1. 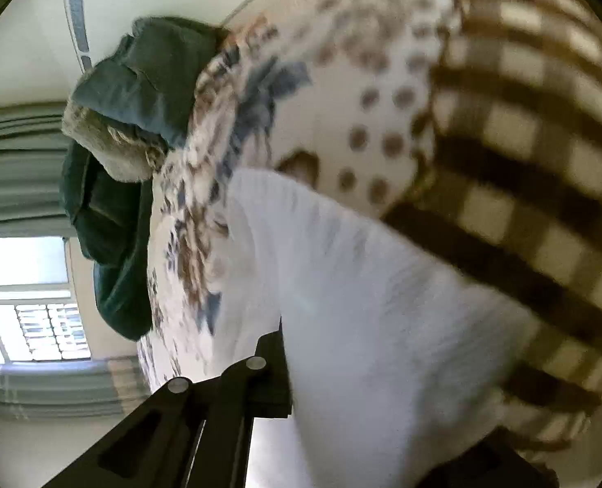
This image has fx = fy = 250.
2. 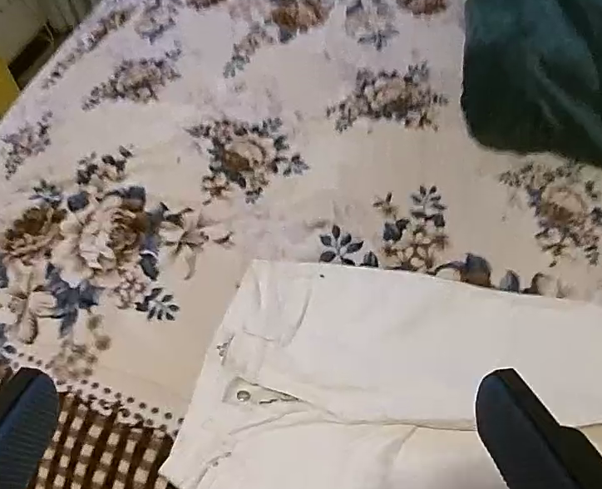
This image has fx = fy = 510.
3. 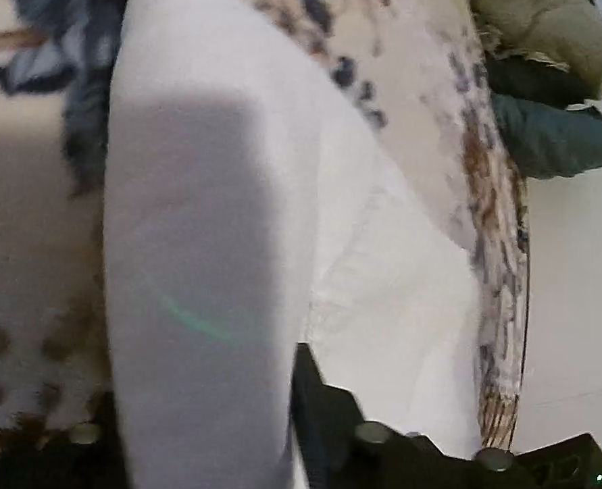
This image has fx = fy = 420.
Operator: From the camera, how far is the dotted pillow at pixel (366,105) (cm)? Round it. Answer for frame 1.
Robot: 12 cm
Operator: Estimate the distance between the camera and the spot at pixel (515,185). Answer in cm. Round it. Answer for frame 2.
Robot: 83 cm
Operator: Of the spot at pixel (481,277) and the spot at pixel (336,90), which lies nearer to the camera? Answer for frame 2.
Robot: The spot at pixel (481,277)
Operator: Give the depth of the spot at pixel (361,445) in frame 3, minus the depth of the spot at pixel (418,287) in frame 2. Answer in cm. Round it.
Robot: -65 cm
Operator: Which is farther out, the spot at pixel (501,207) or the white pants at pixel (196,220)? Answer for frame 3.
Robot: The spot at pixel (501,207)
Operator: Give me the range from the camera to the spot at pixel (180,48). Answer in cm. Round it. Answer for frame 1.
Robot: 32 cm
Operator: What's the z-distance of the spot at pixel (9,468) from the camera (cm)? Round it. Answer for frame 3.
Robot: 6 cm
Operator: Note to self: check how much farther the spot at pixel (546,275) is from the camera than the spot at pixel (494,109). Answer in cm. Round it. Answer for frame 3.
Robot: 13 cm
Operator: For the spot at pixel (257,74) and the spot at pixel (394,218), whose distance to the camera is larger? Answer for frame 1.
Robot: The spot at pixel (257,74)
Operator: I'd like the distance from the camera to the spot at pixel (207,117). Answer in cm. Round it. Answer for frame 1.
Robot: 32 cm
